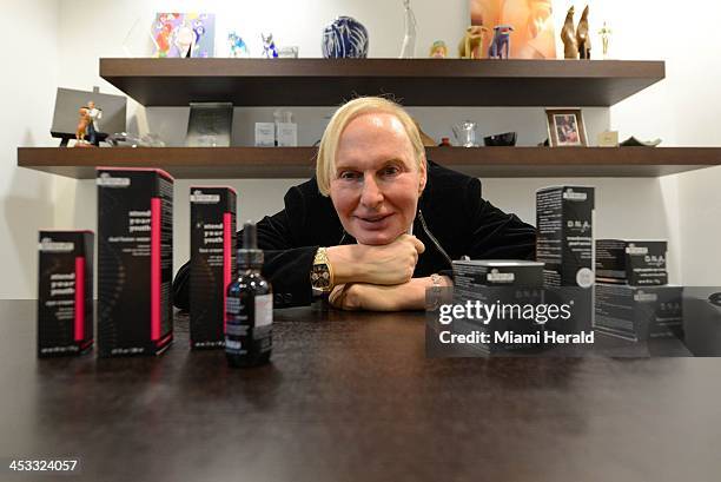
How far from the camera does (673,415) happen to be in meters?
0.42

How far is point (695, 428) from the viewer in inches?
15.6

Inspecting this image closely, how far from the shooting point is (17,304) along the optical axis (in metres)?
1.33

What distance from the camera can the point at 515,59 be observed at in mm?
2436

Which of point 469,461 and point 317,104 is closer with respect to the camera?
point 469,461

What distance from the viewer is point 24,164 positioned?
2.35 meters

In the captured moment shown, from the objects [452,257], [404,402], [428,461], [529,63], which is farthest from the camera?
[529,63]

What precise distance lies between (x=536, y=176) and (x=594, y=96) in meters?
0.54

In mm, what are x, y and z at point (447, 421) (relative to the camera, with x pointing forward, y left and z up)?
(409, -75, -157)

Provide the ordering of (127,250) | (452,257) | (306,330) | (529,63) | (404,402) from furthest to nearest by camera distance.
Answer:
1. (529,63)
2. (452,257)
3. (306,330)
4. (127,250)
5. (404,402)

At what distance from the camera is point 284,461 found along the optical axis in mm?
340

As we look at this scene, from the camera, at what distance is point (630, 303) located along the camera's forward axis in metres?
0.70

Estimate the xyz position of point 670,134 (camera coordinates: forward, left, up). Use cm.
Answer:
(284, -188, 64)

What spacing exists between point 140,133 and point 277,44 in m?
0.97

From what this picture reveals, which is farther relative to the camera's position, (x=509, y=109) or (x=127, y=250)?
(x=509, y=109)

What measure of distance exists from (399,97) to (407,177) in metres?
1.44

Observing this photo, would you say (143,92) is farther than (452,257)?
Yes

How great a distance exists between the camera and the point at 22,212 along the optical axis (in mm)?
2543

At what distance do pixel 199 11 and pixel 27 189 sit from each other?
1.41 meters

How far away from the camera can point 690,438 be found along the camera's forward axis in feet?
1.23

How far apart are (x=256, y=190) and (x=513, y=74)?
1551 millimetres

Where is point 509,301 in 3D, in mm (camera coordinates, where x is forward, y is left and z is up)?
(666, -212, -85)

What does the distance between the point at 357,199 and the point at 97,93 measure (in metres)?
2.12
